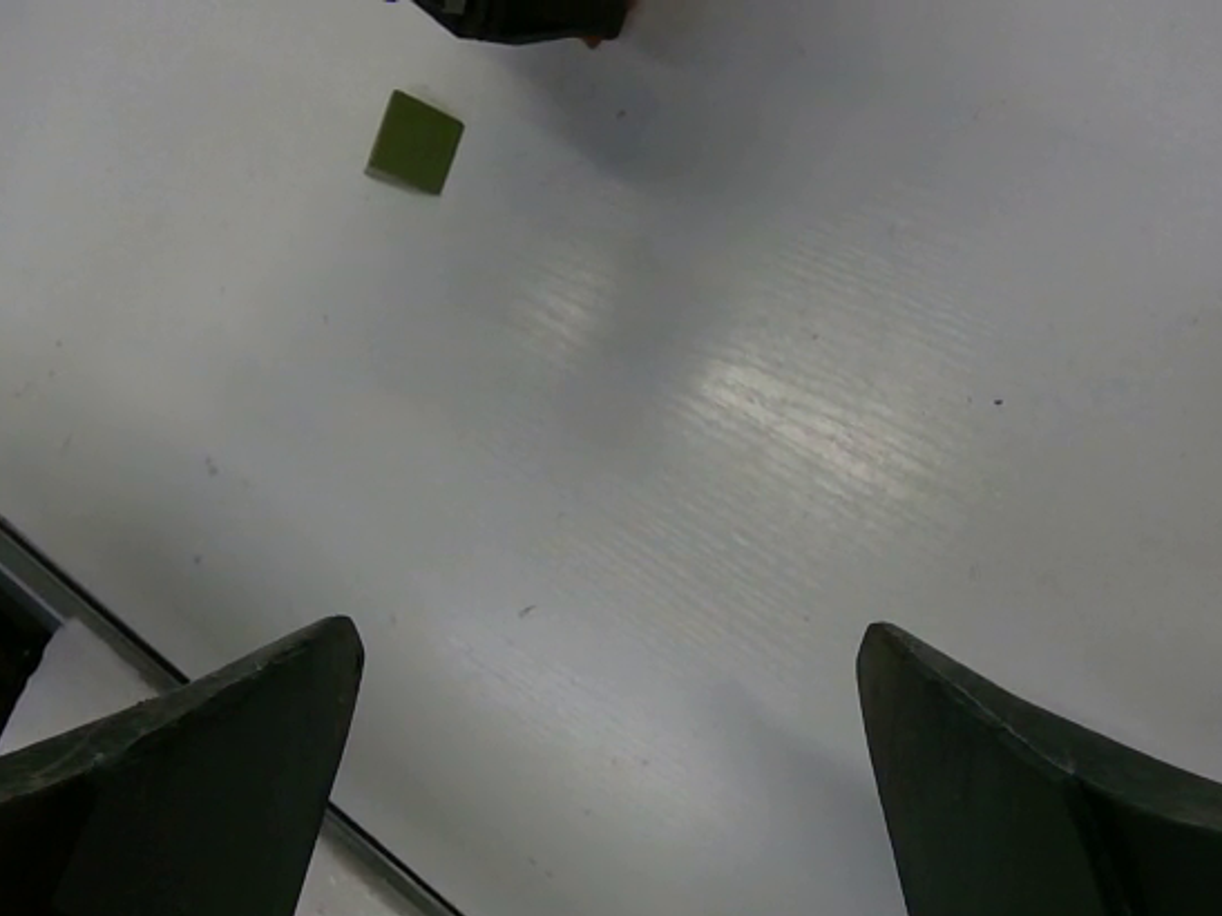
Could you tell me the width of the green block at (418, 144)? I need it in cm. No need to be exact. 3 centimeters
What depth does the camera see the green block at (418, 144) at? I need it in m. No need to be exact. 0.33 meters or so.
